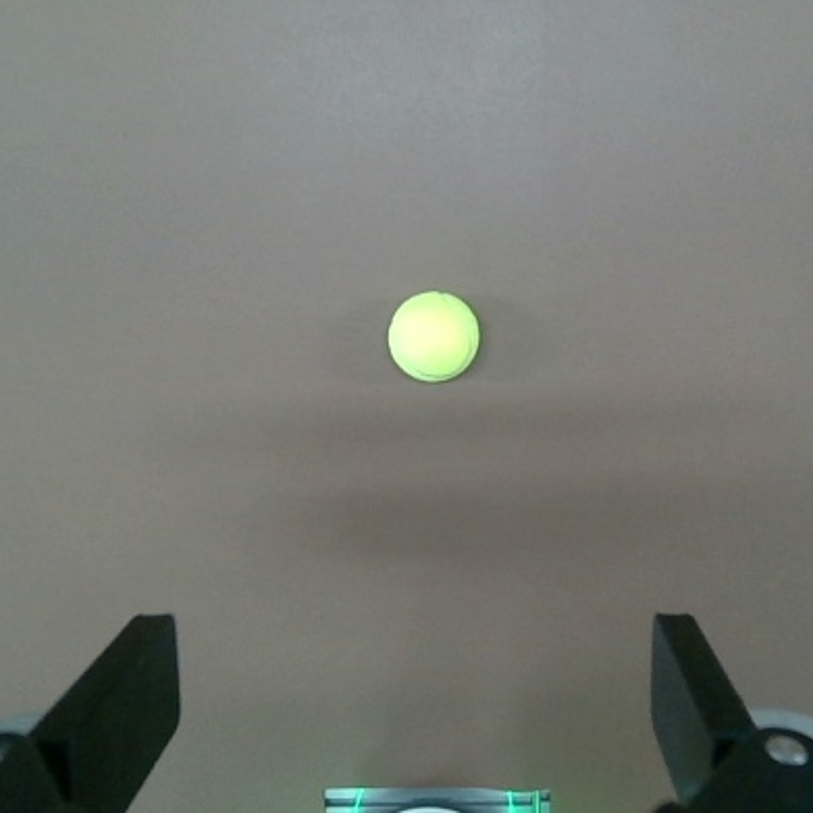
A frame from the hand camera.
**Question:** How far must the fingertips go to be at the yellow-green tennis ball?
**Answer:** Roughly 410 mm.

